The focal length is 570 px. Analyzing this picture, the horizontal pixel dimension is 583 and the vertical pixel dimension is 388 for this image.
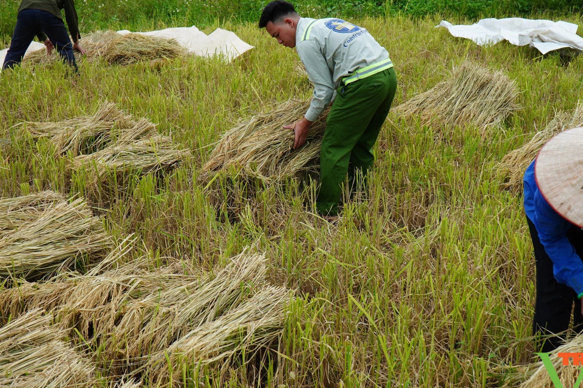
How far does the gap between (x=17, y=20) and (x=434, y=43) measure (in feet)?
16.8

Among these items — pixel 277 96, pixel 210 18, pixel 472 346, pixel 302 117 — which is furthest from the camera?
pixel 210 18

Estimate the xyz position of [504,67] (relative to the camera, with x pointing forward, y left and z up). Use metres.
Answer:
(6.35, -2.44, 1.45)

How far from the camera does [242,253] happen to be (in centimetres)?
280

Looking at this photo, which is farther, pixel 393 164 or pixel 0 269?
pixel 393 164

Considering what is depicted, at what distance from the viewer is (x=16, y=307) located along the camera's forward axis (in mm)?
2590

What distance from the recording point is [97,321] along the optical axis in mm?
2452

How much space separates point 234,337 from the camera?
2330 millimetres

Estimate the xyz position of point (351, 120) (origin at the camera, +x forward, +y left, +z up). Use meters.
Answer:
(3.74, -0.40, 0.49)

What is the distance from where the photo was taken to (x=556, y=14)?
9094 millimetres

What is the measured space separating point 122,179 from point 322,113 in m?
1.47

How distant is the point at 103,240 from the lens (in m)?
3.13

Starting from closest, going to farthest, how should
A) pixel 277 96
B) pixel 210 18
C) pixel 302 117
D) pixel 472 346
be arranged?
pixel 472 346, pixel 302 117, pixel 277 96, pixel 210 18

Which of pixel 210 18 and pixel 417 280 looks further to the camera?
pixel 210 18

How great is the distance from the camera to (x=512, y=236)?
9.74 ft

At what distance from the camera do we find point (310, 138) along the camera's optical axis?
419cm

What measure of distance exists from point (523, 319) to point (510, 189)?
1.55 meters

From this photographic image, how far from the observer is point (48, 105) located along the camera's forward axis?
5.34 metres

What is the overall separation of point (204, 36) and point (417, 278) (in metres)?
5.87

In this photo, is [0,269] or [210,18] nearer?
[0,269]

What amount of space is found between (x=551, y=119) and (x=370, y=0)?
5.80m

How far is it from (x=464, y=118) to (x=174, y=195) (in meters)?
2.59

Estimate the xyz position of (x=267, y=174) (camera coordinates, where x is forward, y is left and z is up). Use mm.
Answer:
(3998, 168, 137)
